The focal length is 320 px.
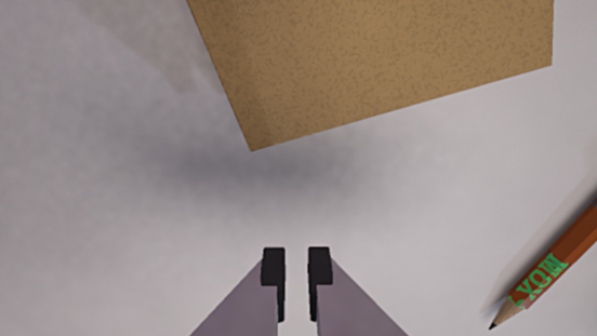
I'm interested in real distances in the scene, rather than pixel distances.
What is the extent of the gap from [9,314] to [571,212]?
0.291 metres

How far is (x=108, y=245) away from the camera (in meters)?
0.155

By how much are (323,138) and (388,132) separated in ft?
0.082

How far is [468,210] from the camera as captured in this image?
139 millimetres

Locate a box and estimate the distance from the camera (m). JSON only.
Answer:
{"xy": [362, 40], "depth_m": 0.089}

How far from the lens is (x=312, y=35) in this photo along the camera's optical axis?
0.089 metres

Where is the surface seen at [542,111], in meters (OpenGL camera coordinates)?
(0.090, 0.021, -0.118)

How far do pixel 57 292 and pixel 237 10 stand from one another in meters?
0.178

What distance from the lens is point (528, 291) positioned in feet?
0.489

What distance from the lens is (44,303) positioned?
17.6 cm

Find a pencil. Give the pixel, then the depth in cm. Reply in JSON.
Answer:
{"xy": [572, 244], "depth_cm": 13.6}

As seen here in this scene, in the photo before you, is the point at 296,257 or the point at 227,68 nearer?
the point at 227,68

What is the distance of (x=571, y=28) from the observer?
0.105 meters

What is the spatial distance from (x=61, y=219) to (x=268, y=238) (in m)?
0.097

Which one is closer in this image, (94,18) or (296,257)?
(94,18)

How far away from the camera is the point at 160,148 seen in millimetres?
130

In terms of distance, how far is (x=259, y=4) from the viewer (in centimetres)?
8.6

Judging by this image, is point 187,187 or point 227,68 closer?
point 227,68

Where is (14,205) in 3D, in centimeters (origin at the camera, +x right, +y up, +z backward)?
(-12.9, -1.7, -14.6)
